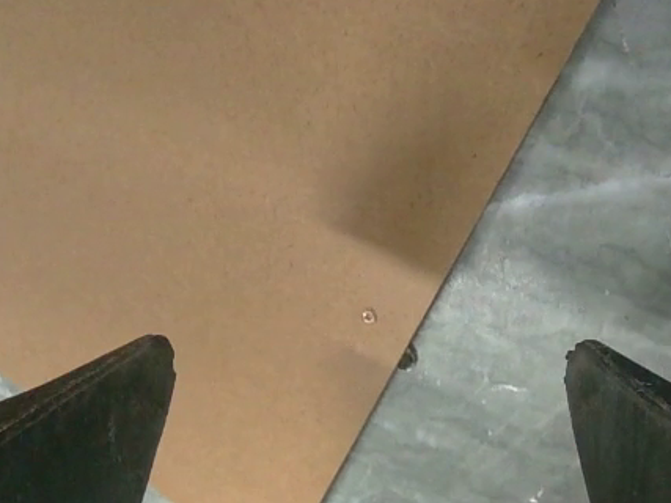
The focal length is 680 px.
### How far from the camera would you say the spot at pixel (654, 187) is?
0.151 metres.

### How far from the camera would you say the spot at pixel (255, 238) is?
0.207 metres.

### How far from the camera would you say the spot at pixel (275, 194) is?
0.199 metres.

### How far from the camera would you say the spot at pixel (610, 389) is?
0.115 metres.

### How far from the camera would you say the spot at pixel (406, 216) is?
0.182 metres.

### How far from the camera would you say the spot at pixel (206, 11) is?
0.190 metres.

